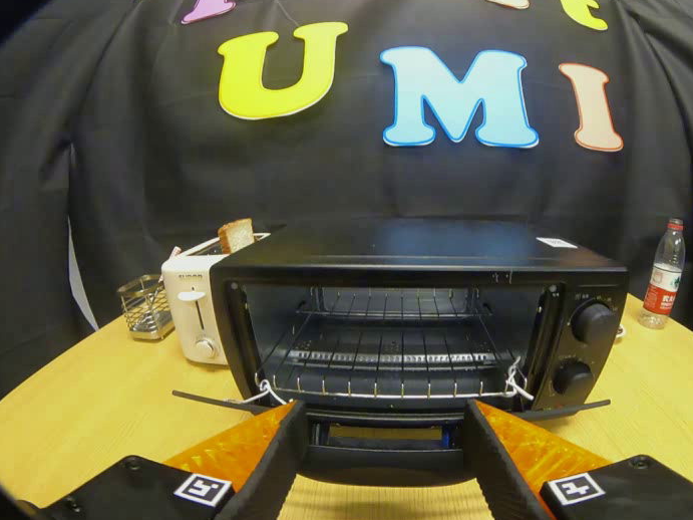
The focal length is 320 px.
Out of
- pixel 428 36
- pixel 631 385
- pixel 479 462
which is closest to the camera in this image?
pixel 479 462

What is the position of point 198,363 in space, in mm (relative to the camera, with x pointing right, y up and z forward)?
(-211, -159, 392)

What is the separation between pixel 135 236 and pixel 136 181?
155 millimetres

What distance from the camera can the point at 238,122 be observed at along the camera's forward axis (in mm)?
631

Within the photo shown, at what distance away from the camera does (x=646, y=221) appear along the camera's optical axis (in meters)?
0.589

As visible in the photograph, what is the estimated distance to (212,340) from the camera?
0.365 metres

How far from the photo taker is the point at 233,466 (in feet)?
0.258

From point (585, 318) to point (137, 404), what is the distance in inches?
18.08

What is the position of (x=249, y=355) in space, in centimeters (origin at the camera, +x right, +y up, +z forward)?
(-7.6, -8.2, 23.0)

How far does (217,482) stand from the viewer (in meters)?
0.064

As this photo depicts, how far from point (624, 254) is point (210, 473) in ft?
3.290

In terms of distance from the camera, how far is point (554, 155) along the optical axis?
609 mm

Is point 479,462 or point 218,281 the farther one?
point 218,281

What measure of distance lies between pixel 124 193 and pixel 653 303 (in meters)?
1.178

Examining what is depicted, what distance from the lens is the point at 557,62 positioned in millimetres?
540

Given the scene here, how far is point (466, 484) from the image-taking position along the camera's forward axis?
0.194m

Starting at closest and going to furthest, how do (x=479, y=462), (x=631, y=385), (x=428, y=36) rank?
(x=479, y=462), (x=631, y=385), (x=428, y=36)

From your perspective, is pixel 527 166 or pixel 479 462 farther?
pixel 527 166

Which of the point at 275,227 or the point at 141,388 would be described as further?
the point at 275,227

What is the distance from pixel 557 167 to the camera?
0.616 meters

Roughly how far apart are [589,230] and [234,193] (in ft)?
2.833

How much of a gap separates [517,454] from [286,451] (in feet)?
0.281

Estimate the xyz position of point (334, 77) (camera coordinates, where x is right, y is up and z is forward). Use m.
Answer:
(-0.043, 0.460, 0.604)
